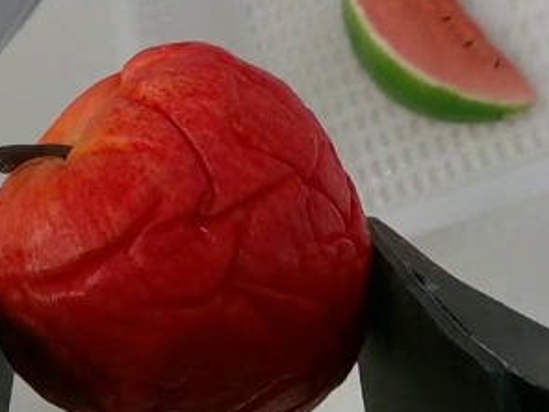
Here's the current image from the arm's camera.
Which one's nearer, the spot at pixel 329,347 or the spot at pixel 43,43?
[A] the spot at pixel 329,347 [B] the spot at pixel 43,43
A
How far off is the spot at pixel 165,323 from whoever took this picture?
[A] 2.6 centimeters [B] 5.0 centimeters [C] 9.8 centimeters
C
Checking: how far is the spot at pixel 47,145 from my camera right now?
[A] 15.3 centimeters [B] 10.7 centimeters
B
